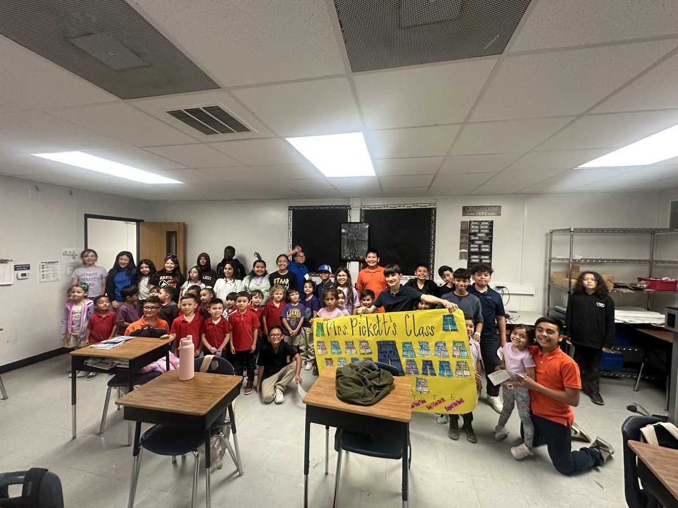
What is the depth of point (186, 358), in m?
1.764
